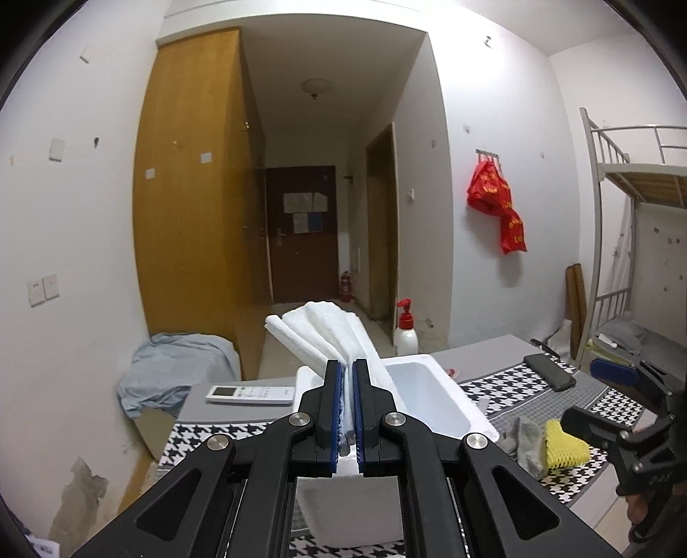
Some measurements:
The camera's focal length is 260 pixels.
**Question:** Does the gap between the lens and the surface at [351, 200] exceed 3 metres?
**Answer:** Yes.

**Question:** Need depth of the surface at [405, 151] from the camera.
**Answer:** That's 1.84 metres.

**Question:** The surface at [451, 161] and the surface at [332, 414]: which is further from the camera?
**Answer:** It's the surface at [451, 161].

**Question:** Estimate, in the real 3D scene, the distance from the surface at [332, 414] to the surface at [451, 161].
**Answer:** The distance is about 1.62 metres.

